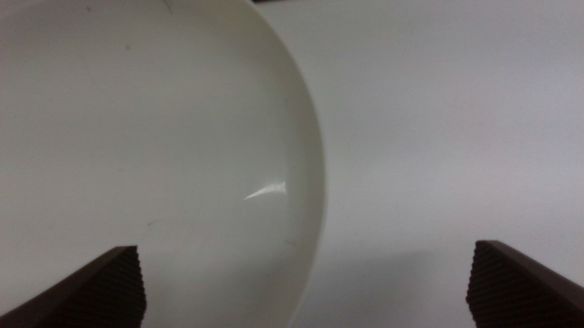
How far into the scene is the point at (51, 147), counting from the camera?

16.0 cm

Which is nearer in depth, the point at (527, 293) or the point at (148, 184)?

the point at (527, 293)

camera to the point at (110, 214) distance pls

15.4 cm

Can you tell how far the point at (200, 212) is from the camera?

15.2 cm

